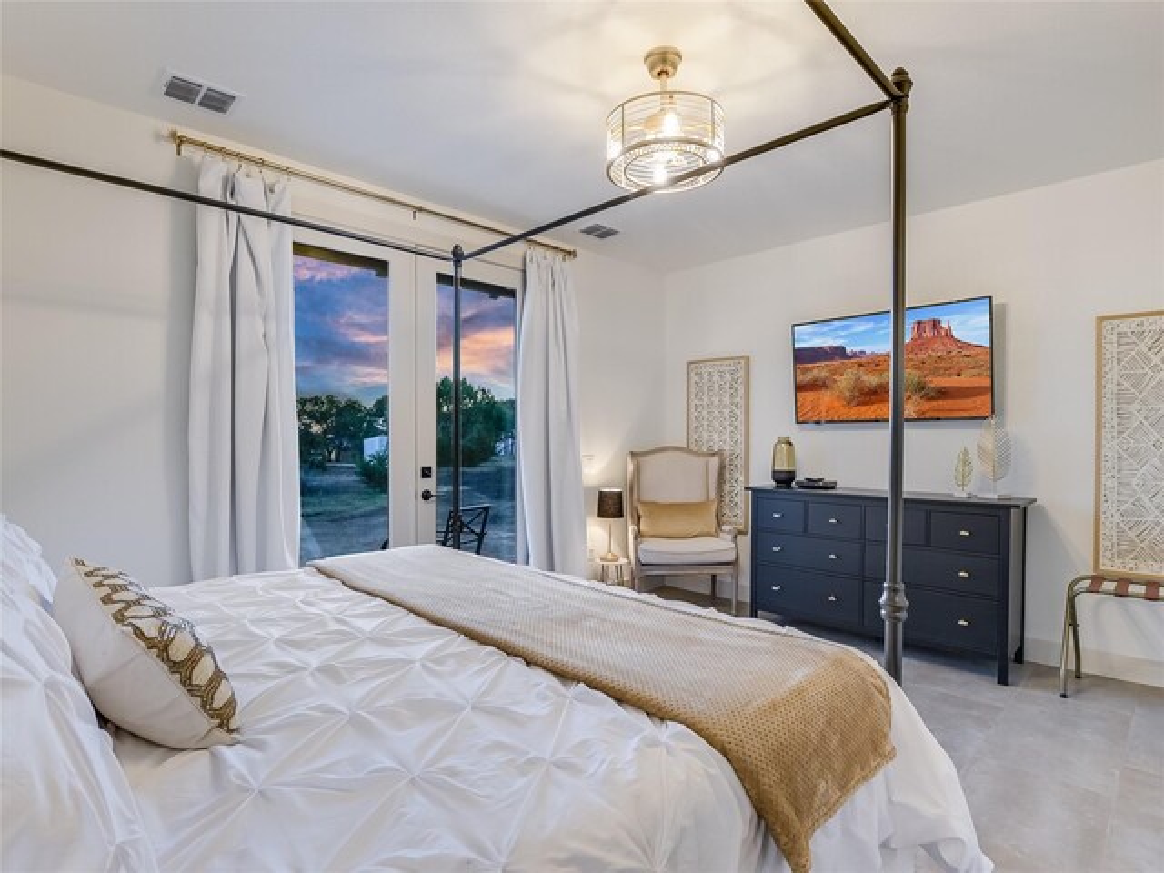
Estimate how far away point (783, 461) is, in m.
4.129
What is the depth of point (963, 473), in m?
3.471
